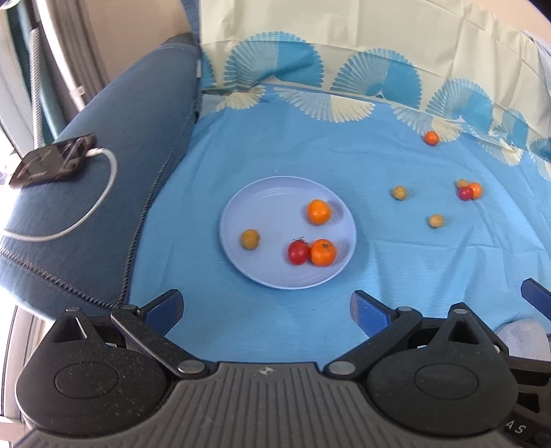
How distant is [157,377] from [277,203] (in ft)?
1.193

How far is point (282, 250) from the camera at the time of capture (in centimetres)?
36.3

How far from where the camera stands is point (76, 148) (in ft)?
0.823

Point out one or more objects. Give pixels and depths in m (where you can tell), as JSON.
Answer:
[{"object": "pale blue plate", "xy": [269, 207], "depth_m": 0.402}, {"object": "small tan fruit", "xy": [250, 239], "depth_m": 0.352}, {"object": "white cable", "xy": [103, 193]}, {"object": "phone", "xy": [52, 162]}, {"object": "red tomato", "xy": [298, 252], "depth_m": 0.339}]

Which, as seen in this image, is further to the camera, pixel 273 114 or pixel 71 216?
pixel 273 114

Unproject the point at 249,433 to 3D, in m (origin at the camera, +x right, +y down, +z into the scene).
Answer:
(-0.004, 0.040, 0.039)

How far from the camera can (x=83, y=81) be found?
1.969 feet

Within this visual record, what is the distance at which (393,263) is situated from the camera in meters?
0.355

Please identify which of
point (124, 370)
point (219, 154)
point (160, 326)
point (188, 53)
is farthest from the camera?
point (188, 53)

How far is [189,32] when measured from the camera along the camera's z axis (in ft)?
2.032

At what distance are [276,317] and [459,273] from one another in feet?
1.025

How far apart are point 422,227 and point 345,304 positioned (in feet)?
0.684

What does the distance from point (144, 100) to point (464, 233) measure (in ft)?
2.074

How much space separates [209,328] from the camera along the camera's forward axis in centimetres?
30.2

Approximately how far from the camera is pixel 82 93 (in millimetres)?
527

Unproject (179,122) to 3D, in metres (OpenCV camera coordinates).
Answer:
(-0.182, -0.220, 0.467)

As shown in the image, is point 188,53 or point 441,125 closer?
point 188,53

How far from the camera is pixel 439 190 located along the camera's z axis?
44.1 centimetres
